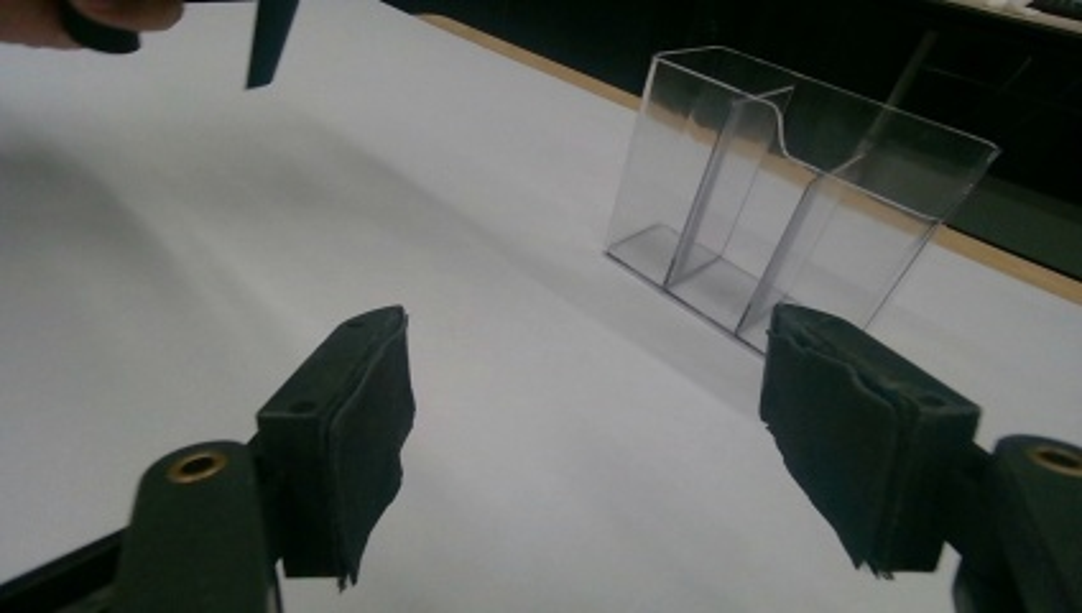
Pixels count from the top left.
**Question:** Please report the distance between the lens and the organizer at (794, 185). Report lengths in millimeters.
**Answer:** Its depth is about 211 mm.

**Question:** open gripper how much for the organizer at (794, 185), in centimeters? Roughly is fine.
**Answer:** Something like 12 cm.

